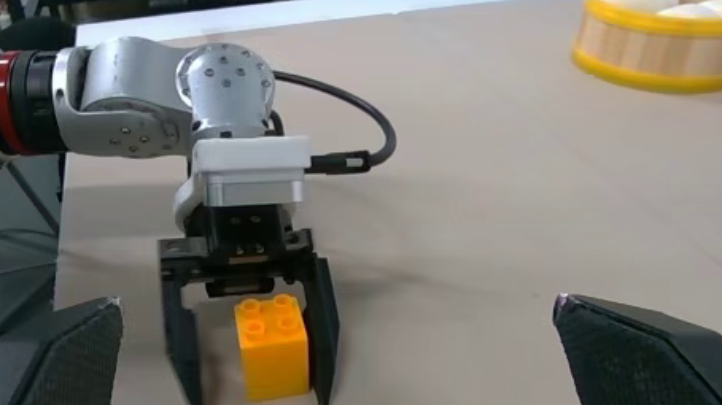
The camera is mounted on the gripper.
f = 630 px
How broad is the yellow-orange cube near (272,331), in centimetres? My estimate is 2.9 cm.
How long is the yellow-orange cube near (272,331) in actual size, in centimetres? Maybe 4.5 cm.
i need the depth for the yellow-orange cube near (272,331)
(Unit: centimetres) Close to 28.2 cm.
